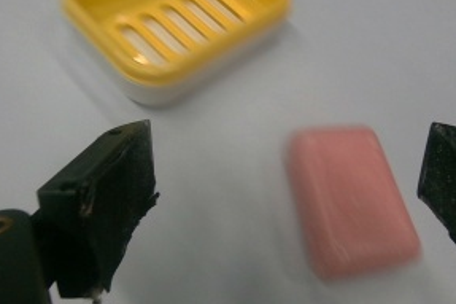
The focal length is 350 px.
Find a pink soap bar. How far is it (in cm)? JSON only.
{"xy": [361, 237], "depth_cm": 16.5}
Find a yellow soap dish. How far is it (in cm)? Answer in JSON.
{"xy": [169, 5], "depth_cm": 24.4}
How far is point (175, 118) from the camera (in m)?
0.21
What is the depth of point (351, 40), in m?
0.28
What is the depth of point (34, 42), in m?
0.22
